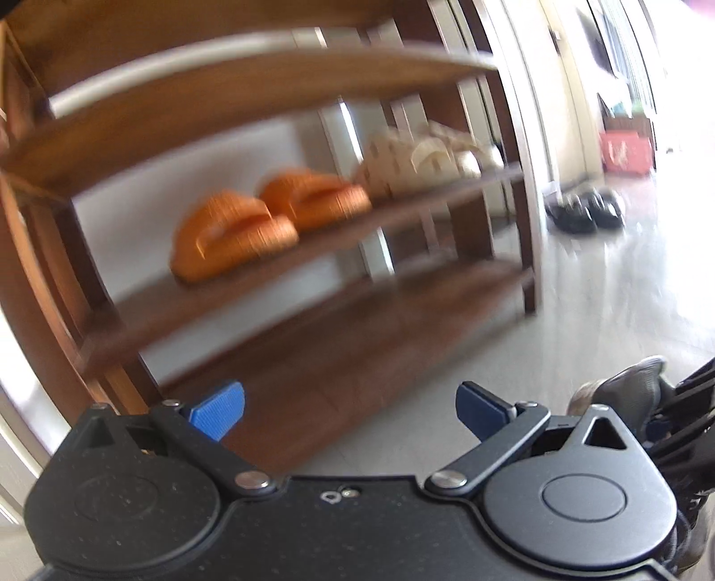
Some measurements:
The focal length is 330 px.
Input: Does pixel <85, 320> or pixel <409, 318> sit farther from the camera?
Output: Pixel <409, 318>
Input: Which object, pixel <530, 227> or pixel <321, 382>, has more distance to the camera?
Output: Pixel <530, 227>
Input: How much greater is the camera distance to pixel <597, 151> than to pixel <86, 322>?
Output: Roughly 1153 mm
Input: Checking: how far is pixel <85, 320> from pixel <597, 151>?
Output: Roughly 2356 mm
Input: Compute the norm of the vector from pixel <406, 263> to pixel <530, 227>.
Output: Roughly 289 mm
Input: What's the z-distance of pixel <406, 263> from the camera?
Output: Roughly 710 mm
Input: If you measured straight from pixel <86, 322> to pixel <409, 318> with a ruler, what would you get?
Output: Roughly 442 mm
